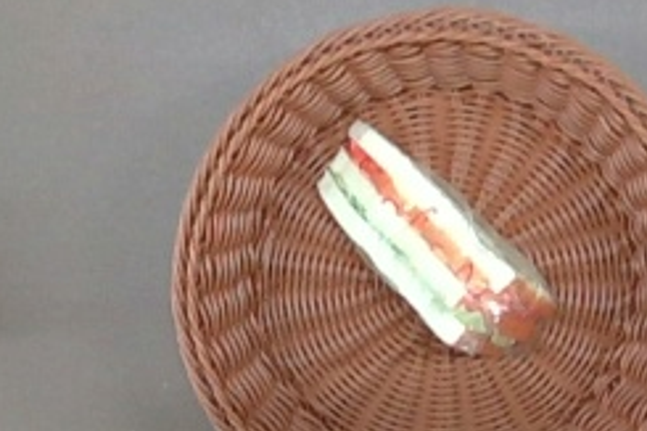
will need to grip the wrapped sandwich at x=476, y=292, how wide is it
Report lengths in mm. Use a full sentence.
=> To grasp the wrapped sandwich at x=476, y=292, the gripper must open about 52 mm.
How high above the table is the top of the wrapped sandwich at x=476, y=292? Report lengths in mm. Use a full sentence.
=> The top of the wrapped sandwich at x=476, y=292 is 127 mm above the table.
